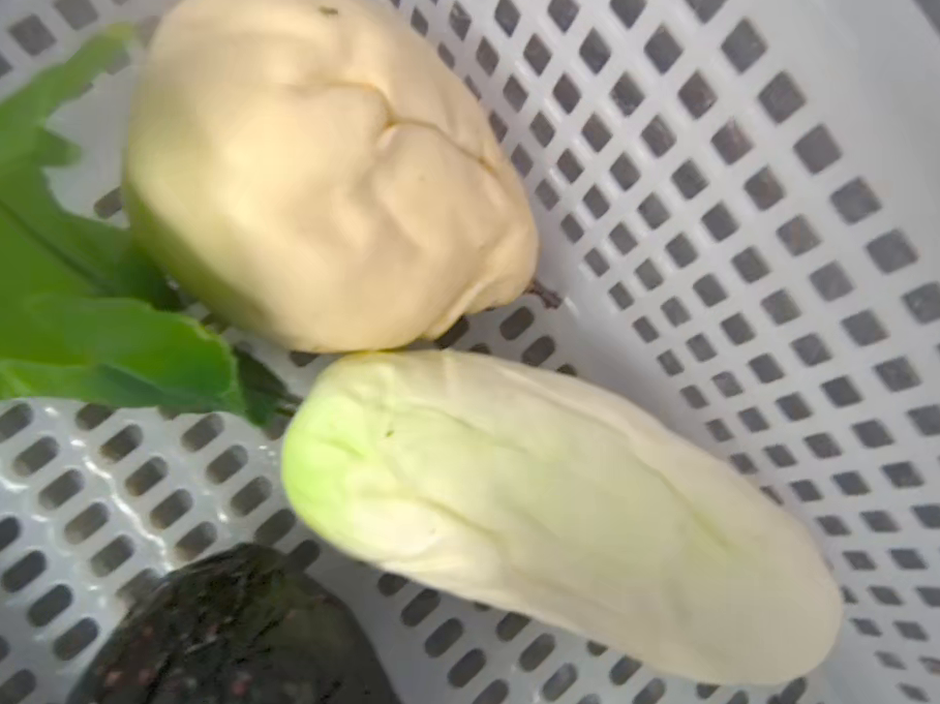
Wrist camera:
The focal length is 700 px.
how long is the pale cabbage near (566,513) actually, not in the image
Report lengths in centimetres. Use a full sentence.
The actual length of the pale cabbage near (566,513) is close to 13.0 centimetres.

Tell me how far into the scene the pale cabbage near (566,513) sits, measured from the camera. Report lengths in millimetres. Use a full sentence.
The distance from the camera to the pale cabbage near (566,513) is 147 millimetres.

